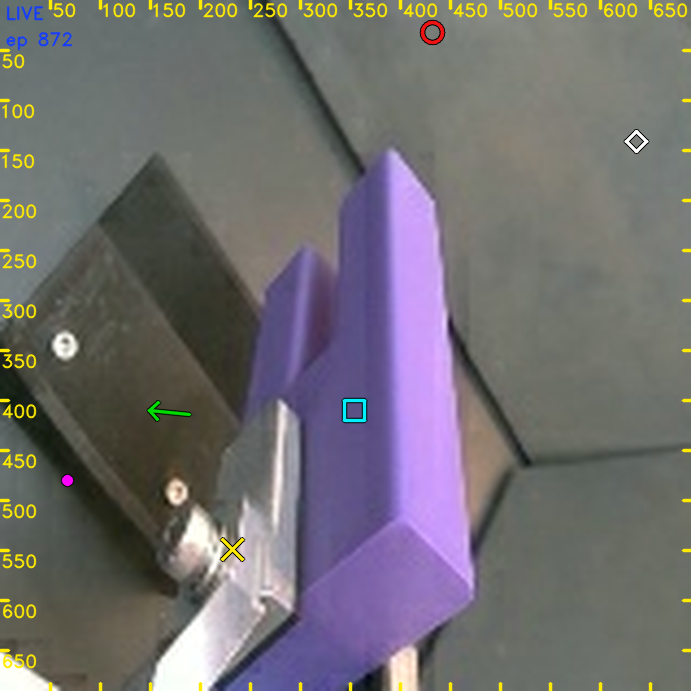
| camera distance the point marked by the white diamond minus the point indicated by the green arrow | 8.9 centimetres |
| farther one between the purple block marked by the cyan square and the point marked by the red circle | the point marked by the red circle |
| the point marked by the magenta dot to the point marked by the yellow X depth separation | 20.7 centimetres |
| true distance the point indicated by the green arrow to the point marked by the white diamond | 31.8 centimetres |
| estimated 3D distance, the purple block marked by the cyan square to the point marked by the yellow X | 3.3 centimetres |
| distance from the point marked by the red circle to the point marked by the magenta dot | 27.8 centimetres |
